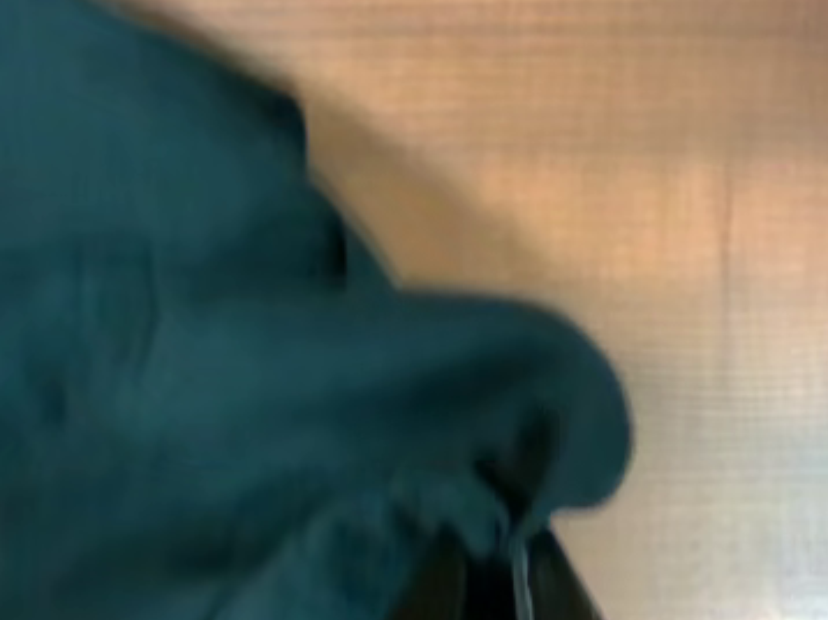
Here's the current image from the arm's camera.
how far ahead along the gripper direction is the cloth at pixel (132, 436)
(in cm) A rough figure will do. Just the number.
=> 15
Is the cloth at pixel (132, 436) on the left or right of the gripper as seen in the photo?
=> left
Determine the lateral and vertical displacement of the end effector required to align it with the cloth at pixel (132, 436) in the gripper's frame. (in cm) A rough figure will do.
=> left by 13 / down by 9
